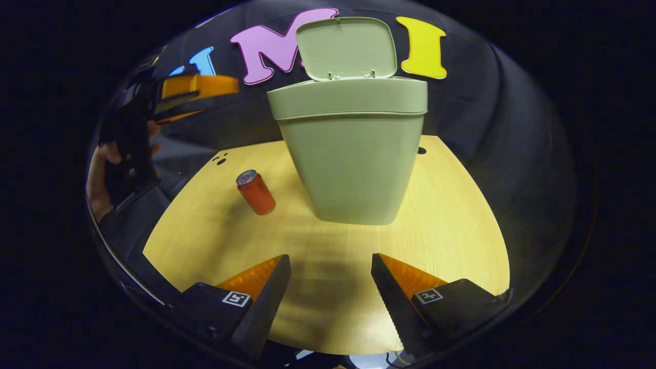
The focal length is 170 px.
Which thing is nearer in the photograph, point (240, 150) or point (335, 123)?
point (335, 123)

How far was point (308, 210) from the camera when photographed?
14.65 inches

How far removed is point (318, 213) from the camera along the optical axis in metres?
0.333

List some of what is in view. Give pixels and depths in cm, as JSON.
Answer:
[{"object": "pale green bin", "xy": [353, 148], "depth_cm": 19.3}, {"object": "red pop can", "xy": [256, 192], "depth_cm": 33.6}, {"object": "round wooden table", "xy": [451, 215], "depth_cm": 28.3}]

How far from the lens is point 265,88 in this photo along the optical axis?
42.9 cm

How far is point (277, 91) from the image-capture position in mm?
149

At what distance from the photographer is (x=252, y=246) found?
317 millimetres

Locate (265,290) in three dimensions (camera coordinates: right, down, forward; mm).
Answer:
(-40, 74, 83)

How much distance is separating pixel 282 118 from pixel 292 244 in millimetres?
259

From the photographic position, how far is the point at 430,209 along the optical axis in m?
0.308

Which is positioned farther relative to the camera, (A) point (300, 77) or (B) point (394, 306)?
(A) point (300, 77)

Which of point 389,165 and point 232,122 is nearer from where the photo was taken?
point 389,165

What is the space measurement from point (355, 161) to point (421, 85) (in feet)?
0.448

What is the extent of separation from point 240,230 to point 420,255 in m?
0.399

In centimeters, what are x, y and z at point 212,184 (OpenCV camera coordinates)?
(-45.6, -2.3, 54.4)

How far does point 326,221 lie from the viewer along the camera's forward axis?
341 millimetres

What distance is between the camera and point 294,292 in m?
0.233

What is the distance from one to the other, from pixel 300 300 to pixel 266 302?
0.648 ft
